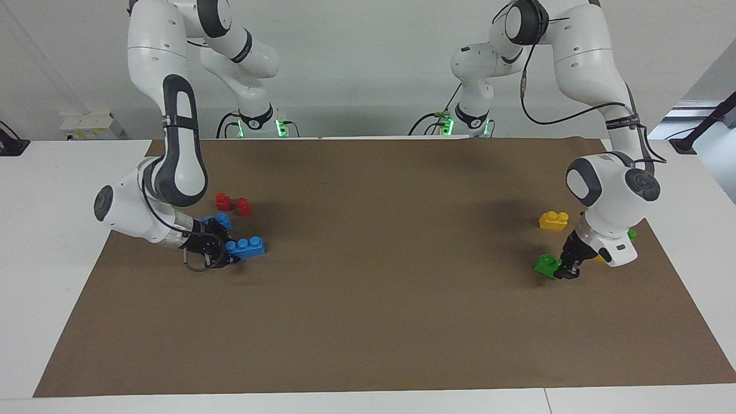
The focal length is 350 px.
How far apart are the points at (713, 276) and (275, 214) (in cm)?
123.9
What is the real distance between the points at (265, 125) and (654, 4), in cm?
174.5
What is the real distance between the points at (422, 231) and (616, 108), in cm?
54.2
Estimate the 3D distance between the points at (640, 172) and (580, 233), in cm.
17.7
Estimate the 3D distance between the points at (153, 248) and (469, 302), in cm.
86.5
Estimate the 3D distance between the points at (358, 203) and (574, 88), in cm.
62.2
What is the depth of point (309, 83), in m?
1.770
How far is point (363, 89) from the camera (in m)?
1.830
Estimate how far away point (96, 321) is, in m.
0.860
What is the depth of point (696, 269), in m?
0.979
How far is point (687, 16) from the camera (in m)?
1.586
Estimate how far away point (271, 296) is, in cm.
90.3
